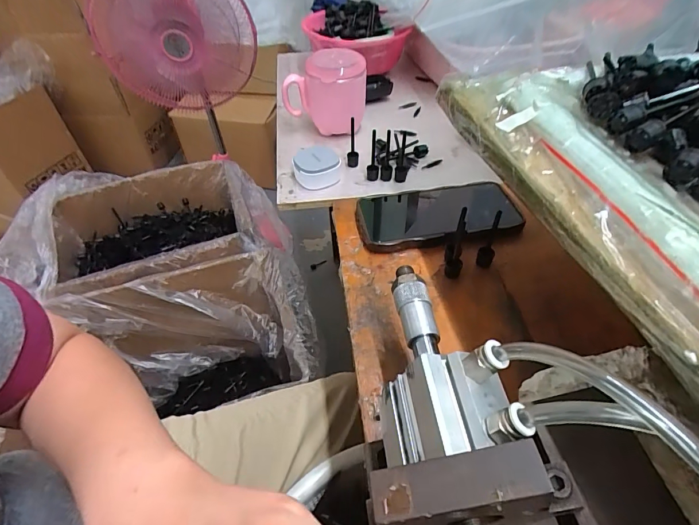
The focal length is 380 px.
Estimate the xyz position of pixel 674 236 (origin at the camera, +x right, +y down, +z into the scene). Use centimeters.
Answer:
(13.9, -1.1, 16.3)

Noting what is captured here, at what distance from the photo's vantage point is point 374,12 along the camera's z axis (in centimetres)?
62.1

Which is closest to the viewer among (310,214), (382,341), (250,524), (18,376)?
(250,524)

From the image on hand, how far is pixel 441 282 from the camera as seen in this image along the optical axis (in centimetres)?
35.7

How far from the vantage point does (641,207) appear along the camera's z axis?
7.02 inches

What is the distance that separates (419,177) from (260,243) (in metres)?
0.45

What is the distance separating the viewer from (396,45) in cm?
60.9

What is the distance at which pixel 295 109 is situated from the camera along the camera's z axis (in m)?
0.54

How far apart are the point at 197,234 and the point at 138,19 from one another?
47.6 cm

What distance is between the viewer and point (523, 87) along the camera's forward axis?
269 millimetres

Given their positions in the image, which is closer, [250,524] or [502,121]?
[250,524]

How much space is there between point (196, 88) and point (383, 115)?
1.984 feet

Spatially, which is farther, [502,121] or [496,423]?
[502,121]

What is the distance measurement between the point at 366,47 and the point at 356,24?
7.0 centimetres

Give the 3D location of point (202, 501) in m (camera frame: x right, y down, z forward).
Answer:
(-0.062, 0.101, 0.162)

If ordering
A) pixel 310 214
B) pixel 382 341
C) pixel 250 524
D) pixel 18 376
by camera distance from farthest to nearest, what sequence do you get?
pixel 310 214
pixel 382 341
pixel 18 376
pixel 250 524

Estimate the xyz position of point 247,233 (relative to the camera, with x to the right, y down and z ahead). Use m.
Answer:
(-0.218, -0.062, 0.820)

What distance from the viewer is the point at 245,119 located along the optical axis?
1.44 m

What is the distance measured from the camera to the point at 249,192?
41.36 inches

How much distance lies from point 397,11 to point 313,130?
22.0 cm

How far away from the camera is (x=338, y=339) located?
3.763 ft

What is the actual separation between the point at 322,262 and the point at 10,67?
51.70 inches

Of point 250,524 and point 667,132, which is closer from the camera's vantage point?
point 250,524
